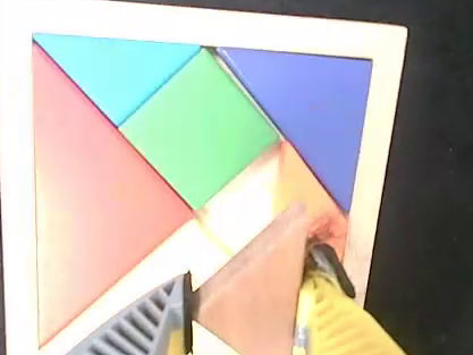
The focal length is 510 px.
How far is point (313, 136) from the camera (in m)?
0.16
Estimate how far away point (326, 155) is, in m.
0.16
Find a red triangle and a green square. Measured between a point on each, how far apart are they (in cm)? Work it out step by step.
Red triangle: pixel (108, 210), depth ≈ 16.2 cm
Green square: pixel (199, 130), depth ≈ 15.8 cm
Difference in the image plane ≈ 3.8 cm
Depth difference = 16.2 − 15.8 = 0.4 cm
Distance = √(difference in the image plane² + depth difference²) = √(3.8² + 0.4²) = 3.8 cm
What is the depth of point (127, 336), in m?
0.10
